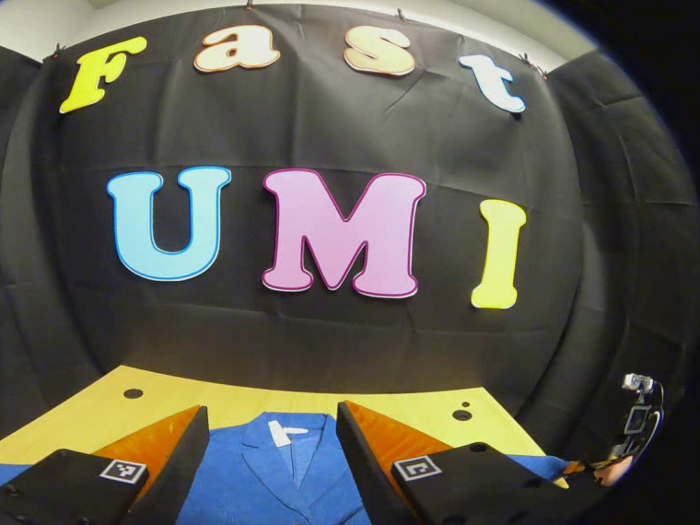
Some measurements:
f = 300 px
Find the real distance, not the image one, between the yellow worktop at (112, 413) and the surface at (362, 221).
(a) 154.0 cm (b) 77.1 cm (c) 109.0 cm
b

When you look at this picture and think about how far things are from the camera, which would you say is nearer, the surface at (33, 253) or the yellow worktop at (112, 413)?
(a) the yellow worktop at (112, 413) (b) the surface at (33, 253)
a

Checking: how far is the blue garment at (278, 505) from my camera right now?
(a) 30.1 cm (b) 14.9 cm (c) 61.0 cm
a

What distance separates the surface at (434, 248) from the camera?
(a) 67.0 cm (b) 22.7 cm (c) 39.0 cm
a

